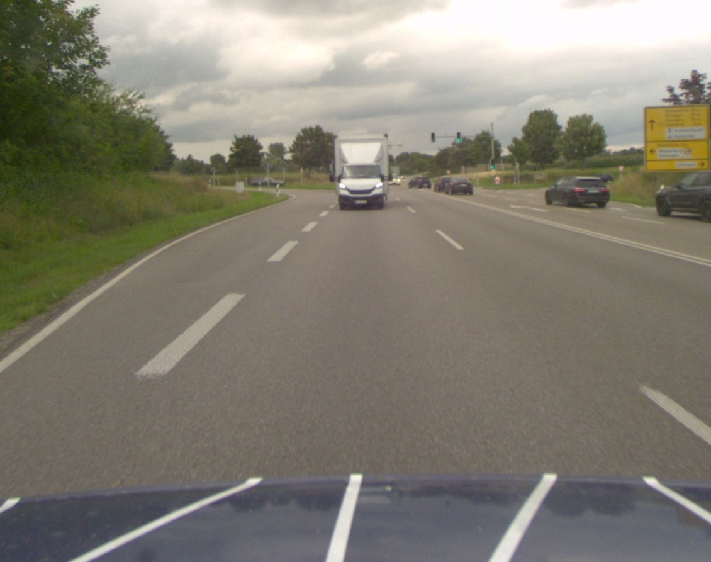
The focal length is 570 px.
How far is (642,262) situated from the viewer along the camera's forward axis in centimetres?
1062

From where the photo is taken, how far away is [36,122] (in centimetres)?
2367

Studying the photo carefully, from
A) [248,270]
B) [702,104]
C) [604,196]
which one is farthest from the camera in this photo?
[702,104]

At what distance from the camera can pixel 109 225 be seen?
19452 mm

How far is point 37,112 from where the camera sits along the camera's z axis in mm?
19119

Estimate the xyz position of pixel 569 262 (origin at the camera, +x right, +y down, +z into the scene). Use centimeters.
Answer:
(396, -38, 1065)

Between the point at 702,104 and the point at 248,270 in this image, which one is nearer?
the point at 248,270

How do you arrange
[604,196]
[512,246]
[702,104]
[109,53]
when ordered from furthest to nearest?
1. [702,104]
2. [604,196]
3. [109,53]
4. [512,246]

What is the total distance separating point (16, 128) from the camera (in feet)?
69.1

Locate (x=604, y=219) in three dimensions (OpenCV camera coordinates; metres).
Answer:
(8.87, -2.23, 20.23)

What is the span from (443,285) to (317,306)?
84.6 inches

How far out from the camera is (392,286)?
8.68 m

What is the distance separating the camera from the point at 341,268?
10.4m

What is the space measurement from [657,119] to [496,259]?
92.1ft

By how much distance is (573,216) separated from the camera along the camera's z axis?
2207 centimetres

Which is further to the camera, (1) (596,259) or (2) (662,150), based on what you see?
(2) (662,150)

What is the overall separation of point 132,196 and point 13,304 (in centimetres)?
1871

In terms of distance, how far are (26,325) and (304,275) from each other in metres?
4.12

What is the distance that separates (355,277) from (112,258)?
6.27 meters

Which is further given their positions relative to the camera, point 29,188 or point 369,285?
point 29,188

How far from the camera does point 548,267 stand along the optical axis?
10196mm

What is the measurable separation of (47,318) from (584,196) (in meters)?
23.2

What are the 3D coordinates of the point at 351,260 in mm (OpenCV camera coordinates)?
(-72, -463, 11445)
